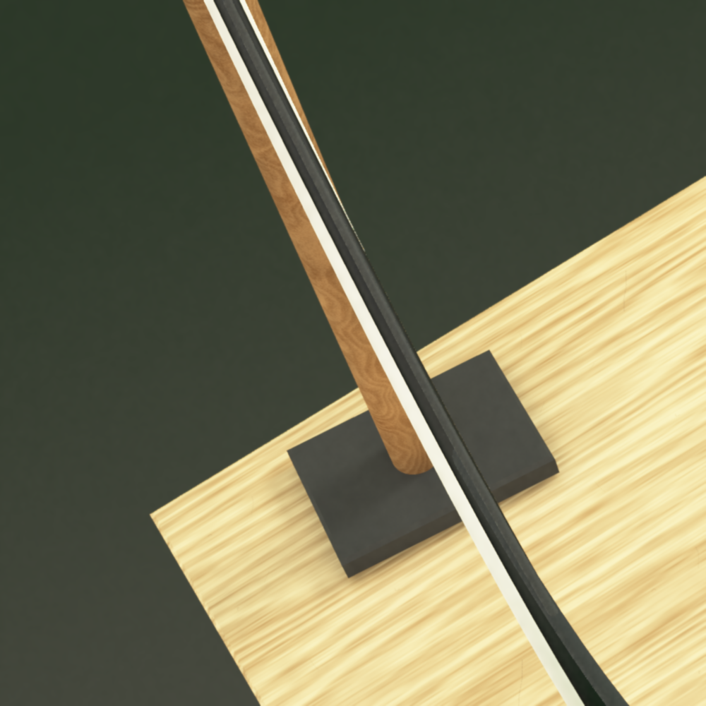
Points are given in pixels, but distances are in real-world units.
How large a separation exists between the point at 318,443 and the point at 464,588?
0.350 ft

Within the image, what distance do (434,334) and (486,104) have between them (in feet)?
1.02

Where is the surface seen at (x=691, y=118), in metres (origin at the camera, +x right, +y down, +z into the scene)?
(0.353, -0.245, 2.111)

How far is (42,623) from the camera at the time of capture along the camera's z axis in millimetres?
1948

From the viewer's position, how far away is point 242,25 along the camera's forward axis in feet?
2.26

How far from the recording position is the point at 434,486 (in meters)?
0.94

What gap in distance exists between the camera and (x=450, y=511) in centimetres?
93.2

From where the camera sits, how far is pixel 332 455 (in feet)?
3.17

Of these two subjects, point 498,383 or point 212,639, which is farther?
point 212,639

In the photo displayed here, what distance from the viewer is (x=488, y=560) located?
2.262ft

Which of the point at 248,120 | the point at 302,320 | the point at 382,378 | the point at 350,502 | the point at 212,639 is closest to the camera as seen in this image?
the point at 248,120

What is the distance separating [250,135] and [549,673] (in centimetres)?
24.5

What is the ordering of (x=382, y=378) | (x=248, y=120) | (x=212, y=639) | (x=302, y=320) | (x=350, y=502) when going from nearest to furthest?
(x=248, y=120) < (x=382, y=378) < (x=350, y=502) < (x=212, y=639) < (x=302, y=320)

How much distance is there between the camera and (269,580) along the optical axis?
0.95 m

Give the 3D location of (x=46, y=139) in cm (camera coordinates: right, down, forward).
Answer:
(-35.7, -24.9, 235.8)

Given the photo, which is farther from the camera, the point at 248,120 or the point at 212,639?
the point at 212,639

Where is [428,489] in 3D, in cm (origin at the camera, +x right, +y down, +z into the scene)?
(3.5, 6.3, 94.0)

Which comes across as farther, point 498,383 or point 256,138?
point 498,383

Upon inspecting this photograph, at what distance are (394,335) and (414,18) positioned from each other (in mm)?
1693

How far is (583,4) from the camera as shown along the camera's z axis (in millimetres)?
2254

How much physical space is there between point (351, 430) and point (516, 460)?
8.5 cm

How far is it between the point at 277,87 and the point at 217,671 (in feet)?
4.05

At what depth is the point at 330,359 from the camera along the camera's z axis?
6.716 ft
